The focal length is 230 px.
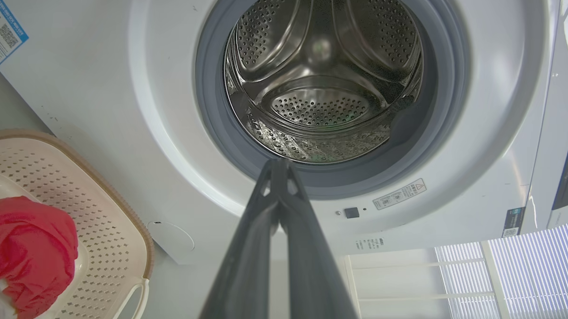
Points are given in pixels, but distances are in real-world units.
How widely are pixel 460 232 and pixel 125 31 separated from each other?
0.562 meters

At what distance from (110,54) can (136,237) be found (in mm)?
299

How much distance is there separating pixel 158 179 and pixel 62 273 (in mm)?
181

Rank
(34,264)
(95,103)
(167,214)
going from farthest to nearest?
(167,214)
(95,103)
(34,264)

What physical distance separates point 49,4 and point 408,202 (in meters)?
0.574

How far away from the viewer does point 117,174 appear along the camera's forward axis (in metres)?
0.431

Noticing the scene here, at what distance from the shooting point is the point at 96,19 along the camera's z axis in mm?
268

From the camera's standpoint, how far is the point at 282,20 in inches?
23.29

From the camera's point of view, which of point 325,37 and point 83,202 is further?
point 325,37

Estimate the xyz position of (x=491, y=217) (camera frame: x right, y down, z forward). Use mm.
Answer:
(316, 89, 347)

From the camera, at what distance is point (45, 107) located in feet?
1.210

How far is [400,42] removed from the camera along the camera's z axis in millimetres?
564

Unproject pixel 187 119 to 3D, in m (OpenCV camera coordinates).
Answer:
(-0.150, -0.062, 0.357)

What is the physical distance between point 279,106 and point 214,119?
421mm

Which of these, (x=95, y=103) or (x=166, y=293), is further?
(x=166, y=293)

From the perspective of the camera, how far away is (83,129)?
1.249 feet

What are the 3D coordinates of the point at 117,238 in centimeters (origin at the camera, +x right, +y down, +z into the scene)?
(-29.7, 14.1, 41.1)

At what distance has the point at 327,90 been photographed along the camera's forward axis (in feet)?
2.263

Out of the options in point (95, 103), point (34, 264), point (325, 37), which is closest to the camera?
point (34, 264)

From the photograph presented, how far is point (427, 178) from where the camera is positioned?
0.346 meters

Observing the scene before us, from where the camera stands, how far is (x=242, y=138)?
0.412m

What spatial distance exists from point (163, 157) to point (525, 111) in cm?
49.6

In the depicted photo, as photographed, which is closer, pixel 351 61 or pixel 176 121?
pixel 176 121
